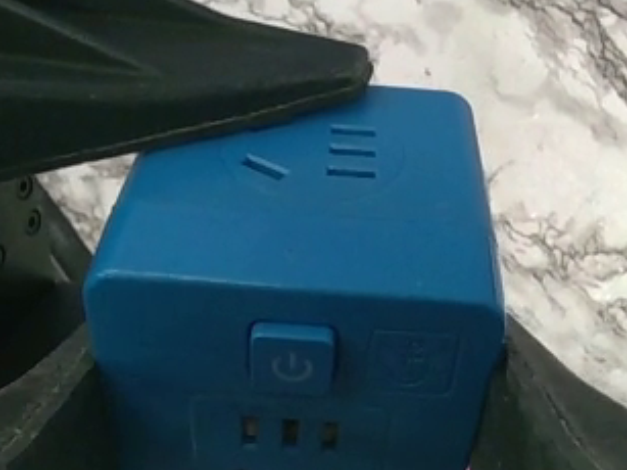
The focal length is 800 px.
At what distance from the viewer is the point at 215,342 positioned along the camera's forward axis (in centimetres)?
11.0

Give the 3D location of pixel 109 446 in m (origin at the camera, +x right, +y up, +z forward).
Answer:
(-0.022, -0.023, 0.087)

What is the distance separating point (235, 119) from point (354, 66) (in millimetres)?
24

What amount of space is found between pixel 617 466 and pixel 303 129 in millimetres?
80

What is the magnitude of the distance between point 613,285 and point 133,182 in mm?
323

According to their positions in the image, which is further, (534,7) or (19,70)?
(534,7)

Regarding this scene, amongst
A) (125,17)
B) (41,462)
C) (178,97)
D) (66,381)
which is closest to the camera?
(41,462)

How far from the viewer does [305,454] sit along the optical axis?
0.120 m

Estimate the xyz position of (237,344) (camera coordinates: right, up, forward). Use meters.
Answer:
(-0.010, -0.015, 0.110)

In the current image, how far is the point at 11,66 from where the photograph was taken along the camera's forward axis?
0.139m

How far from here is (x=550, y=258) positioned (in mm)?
412

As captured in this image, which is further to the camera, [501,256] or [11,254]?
[501,256]

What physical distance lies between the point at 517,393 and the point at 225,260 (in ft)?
0.137

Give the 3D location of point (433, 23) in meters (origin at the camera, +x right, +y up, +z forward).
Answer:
(0.075, 0.131, 0.493)

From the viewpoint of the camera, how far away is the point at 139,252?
0.110 m

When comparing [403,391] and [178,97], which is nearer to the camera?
[403,391]

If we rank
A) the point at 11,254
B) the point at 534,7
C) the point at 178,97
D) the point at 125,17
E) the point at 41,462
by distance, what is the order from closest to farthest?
the point at 41,462, the point at 178,97, the point at 125,17, the point at 11,254, the point at 534,7

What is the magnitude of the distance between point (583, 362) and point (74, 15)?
1.022ft

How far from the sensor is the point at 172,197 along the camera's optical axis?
12.0 centimetres

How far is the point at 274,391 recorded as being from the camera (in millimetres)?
113

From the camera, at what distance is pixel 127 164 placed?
0.582 meters

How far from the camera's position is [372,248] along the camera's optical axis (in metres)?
0.112

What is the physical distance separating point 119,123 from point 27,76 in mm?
22
